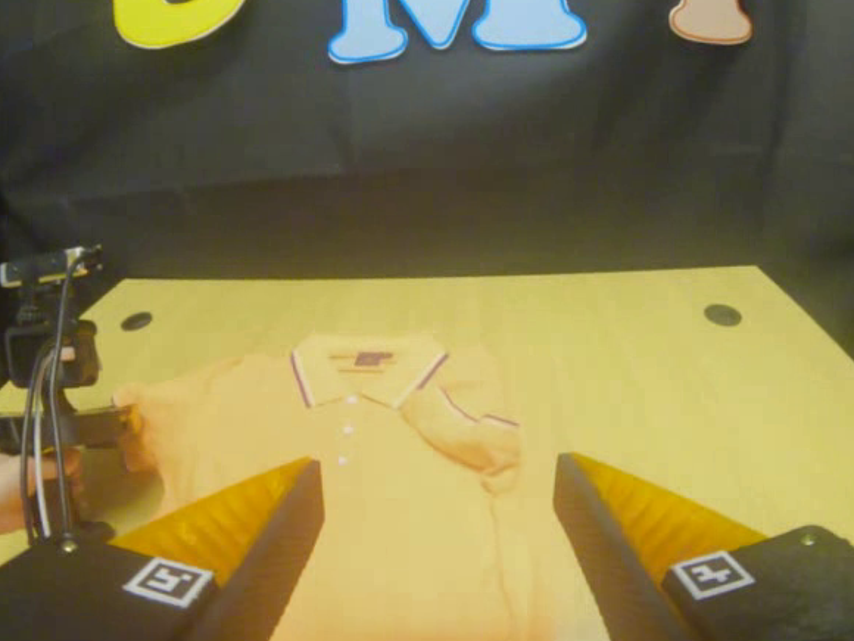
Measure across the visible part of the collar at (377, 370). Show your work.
Actual span ≈ 15.4 cm
Opposite edges: (295, 372), (436, 370)
Apparent span = √((436 - 295)² + (372 - 370)²) = 141 px
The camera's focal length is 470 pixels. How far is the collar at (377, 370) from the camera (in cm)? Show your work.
Distance = focal length × actual span / apparent span = 470 × 15.4 / 141 = 51.3 cm
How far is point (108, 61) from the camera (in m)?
0.586
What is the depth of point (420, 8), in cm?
54.5
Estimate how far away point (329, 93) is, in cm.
60.5
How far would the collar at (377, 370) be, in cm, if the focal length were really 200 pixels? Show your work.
Distance = focal length × actual span / apparent span = 200 × 15.4 / 141 = 21.8 cm
